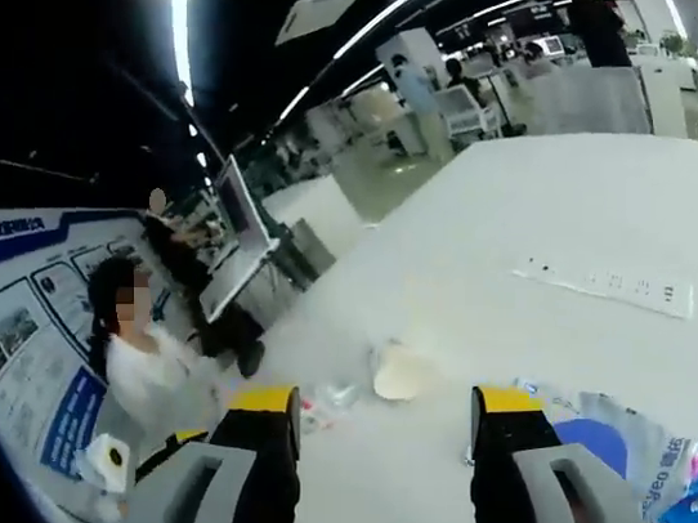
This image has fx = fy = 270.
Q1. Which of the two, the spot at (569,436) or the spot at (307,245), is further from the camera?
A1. The spot at (307,245).

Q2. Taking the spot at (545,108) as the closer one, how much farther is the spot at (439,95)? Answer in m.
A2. About 0.63 meters.

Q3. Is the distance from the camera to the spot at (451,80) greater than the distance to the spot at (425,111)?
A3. No.

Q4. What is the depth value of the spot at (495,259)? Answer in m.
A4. About 0.40 meters.

